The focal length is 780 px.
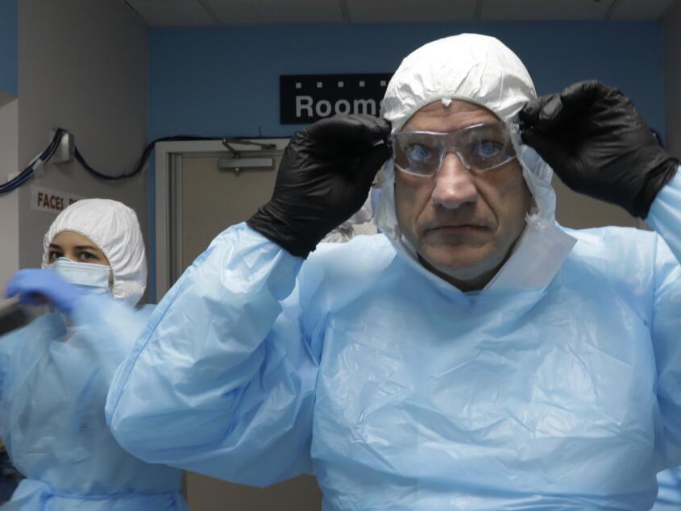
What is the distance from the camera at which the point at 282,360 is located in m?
1.15

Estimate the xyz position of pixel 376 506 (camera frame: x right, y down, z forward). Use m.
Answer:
(0.05, 0.33, 0.99)

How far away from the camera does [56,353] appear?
1.51 m

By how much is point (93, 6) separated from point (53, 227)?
4.81 feet

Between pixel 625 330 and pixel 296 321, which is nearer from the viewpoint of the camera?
pixel 625 330

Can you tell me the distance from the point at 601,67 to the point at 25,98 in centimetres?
244

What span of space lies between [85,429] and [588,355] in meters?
0.98

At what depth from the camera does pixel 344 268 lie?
3.90ft

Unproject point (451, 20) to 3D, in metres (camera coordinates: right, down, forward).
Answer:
(0.52, -1.05, 3.66)

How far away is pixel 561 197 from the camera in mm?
3606

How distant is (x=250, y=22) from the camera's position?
3.73 m

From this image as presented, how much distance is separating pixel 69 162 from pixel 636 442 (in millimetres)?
2467

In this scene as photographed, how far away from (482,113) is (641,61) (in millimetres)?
2881

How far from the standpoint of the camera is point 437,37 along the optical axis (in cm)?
373

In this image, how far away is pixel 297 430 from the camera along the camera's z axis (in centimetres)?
116

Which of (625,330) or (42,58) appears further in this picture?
(42,58)

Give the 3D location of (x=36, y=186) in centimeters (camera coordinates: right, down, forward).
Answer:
(-99, -21, 271)

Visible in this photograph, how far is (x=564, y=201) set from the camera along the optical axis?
11.8 feet

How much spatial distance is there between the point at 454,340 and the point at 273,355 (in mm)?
276

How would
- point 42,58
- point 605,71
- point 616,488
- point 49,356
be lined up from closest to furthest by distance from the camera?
point 616,488 → point 49,356 → point 42,58 → point 605,71

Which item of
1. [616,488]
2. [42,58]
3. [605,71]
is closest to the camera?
[616,488]

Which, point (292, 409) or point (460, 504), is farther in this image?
point (292, 409)

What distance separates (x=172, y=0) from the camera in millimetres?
3475
